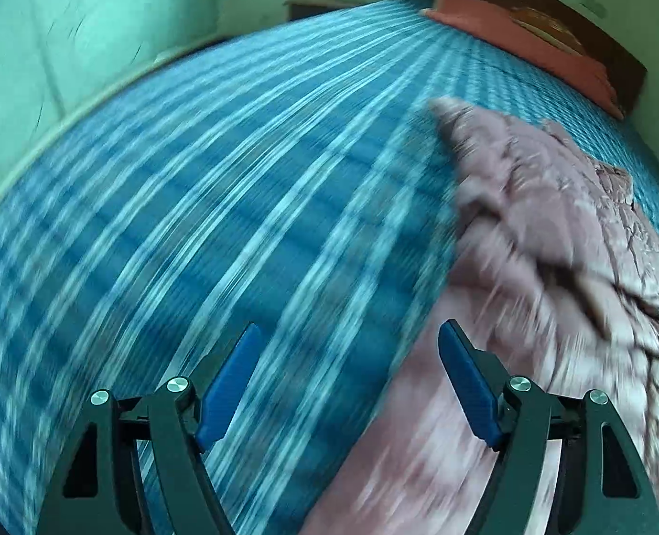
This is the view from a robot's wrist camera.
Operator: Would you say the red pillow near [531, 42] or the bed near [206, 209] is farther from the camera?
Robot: the red pillow
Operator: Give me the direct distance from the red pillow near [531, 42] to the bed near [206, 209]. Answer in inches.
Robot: around 52.9 inches
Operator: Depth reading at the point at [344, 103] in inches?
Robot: around 10.0 inches
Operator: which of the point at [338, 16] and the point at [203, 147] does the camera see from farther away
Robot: the point at [338, 16]
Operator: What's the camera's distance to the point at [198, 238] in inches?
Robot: around 6.2 inches
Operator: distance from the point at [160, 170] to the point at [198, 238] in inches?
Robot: around 3.0 inches
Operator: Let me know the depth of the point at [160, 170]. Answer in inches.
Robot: around 7.1 inches
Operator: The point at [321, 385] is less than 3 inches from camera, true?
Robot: no
